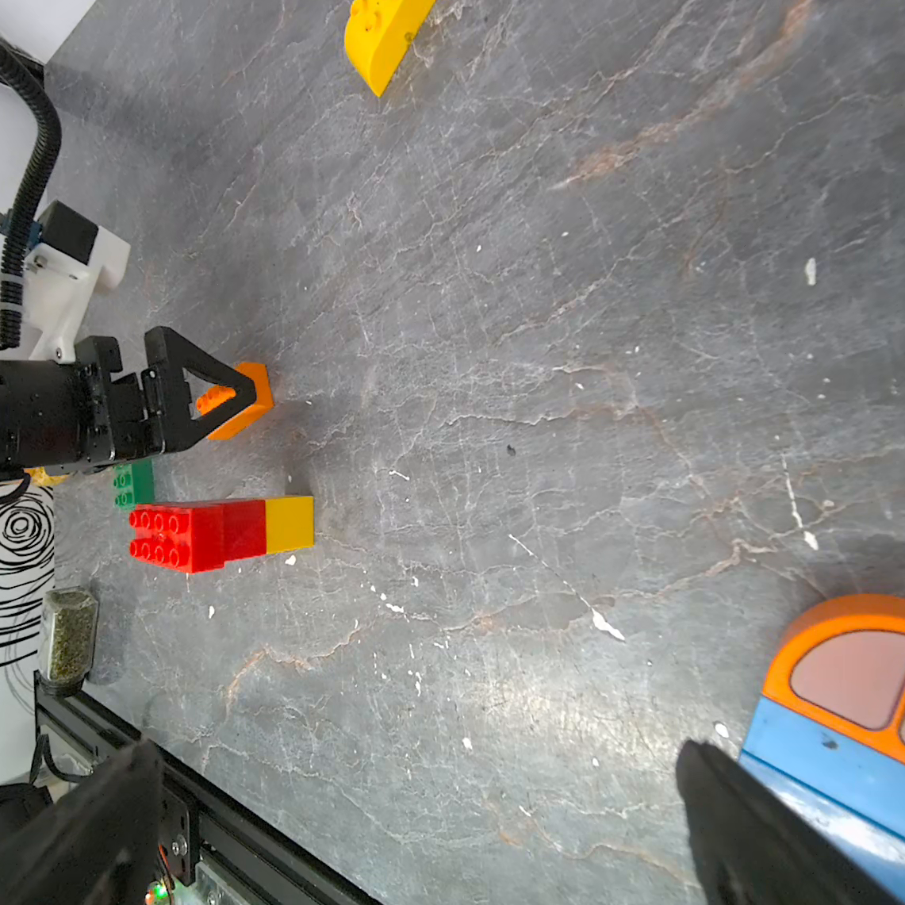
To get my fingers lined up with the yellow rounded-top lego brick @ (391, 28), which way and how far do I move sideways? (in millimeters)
Just about 19 millimeters to the left.

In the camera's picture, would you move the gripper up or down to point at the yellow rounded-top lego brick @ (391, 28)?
Go up.

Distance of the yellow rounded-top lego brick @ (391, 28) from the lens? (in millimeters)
287 millimeters, roughly.

